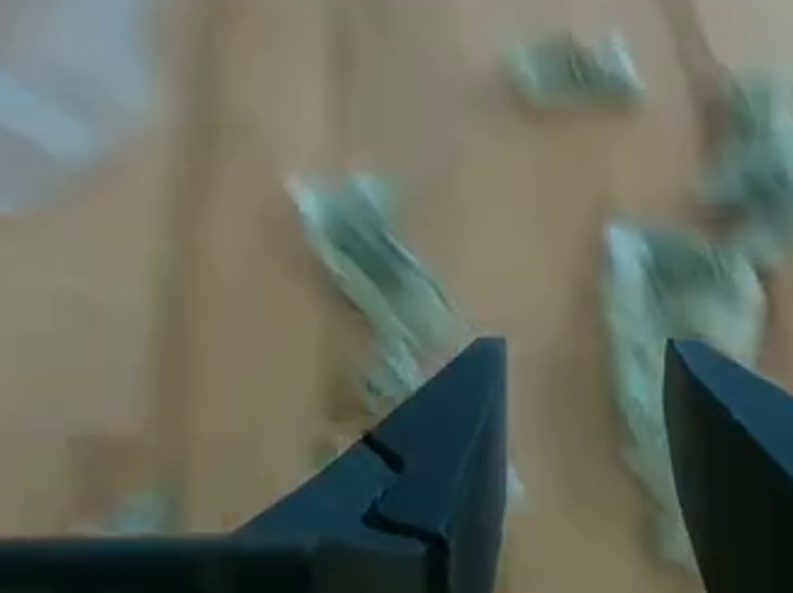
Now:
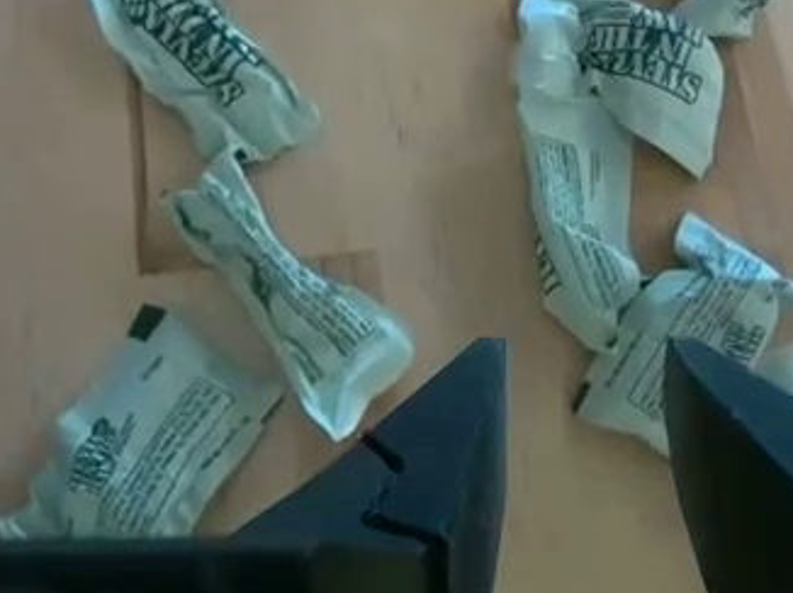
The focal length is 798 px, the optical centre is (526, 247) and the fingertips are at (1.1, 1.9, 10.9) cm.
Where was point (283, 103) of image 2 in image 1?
[436, 303]
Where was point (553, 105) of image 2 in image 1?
[631, 313]
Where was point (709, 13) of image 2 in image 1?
[750, 248]
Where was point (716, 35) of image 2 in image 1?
[757, 266]
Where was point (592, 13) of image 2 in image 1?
[659, 244]
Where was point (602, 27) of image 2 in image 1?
[667, 256]
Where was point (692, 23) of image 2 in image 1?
[736, 254]
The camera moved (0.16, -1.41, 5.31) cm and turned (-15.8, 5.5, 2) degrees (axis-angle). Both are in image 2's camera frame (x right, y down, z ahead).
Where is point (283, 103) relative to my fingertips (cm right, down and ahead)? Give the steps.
In image 1: (436, 303)
Lens distortion: small
With the camera's turn undone = (436, 303) rotated by (15.8, -5.5, -2) degrees = (353, 84)
Disparity in x = 353 − 283 = 70 px
Pixels from centre = 353 − 526 = -173 px
Depth = (focal length × move right − pixels from centre × move ahead) ÷ disparity = (798 × 0.16 − (-173) × 5.31) ÷ 70 = (127.68 − (-918.63)) ÷ 70 = 1046.31 ÷ 70 = 14.9 cm
Right of the camera = (x − centre x) × depth ÷ focal length = (283 − 526) × 14.9 ÷ 798 = -4.5 cm
Down from the camera = (y − centre y) × depth ÷ focal length = (103 − 247) × 14.9 ÷ 798 = -2.7 cm
Offset = (right, down, depth) − fingertips = (-4.5, -2.7, 14.9) − (1.1, 1.9, 10.9) = (-5.6, -4.6, 4.0) cm
Between the fingers? no
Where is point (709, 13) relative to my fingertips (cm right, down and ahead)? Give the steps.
In image 1: (750, 248)
Lens distortion: small
With the camera's turn undone = (750, 248) rotated by (15.8, -5.5, -2) degrees = (672, 18)
Disparity in x = 672 − 709 = -37 px
Pixels from centre = 672 − 526 = 146 px
Depth = (focal length × move right − pixels from centre × move ahead) ÷ disparity = (798 × 0.16 − 146 × 5.31) ÷ (-37) = (127.68 − 775.26) ÷ (-37) = -647.58 ÷ (-37) = 17.5 cm
Right of the camera = (x − centre x) × depth ÷ focal length = (709 − 526) × 17.5 ÷ 798 = 4.0 cm
Down from the camera = (y − centre y) × depth ÷ focal length = (13 − 247) × 17.5 ÷ 798 = -5.1 cm
Offset = (right, down, depth) − fingertips = (4.0, -5.1, 17.5) − (1.1, 1.9, 10.9) = (2.9, -7.0, 6.6) cm
Between the fingers? no
